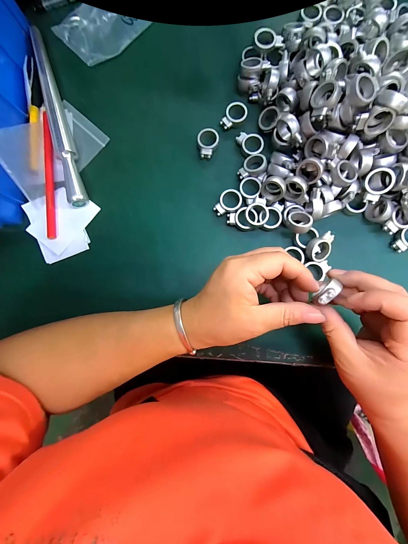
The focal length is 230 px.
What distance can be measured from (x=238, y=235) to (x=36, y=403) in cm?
24.6

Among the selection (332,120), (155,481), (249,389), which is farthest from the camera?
(249,389)

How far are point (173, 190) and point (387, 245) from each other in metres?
0.257

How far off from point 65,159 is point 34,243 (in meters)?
0.105

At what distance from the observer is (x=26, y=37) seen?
0.282 m

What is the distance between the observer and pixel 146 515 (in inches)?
5.05

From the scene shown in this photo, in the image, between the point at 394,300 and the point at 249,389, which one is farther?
the point at 249,389

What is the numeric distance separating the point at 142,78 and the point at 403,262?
0.380 meters

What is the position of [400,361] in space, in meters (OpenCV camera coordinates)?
(0.143, 0.065, 0.167)

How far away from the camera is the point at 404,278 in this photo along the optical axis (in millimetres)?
262

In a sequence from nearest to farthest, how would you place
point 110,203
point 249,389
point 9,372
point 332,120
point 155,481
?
point 155,481
point 9,372
point 332,120
point 110,203
point 249,389

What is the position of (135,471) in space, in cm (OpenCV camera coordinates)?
(-4.1, 12.1, 14.0)

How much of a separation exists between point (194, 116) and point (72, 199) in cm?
17.8

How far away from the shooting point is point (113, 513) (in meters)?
0.119

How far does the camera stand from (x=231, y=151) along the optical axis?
278mm

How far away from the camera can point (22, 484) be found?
131 millimetres

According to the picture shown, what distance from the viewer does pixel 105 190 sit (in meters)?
0.281

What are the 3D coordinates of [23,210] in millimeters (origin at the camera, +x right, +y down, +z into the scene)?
(-213, -73, 273)

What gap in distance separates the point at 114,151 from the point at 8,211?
14.0 centimetres

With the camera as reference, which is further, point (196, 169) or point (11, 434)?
point (196, 169)

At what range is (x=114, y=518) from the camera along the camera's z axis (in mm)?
118

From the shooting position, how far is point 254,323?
0.183 meters

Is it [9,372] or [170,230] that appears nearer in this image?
[9,372]
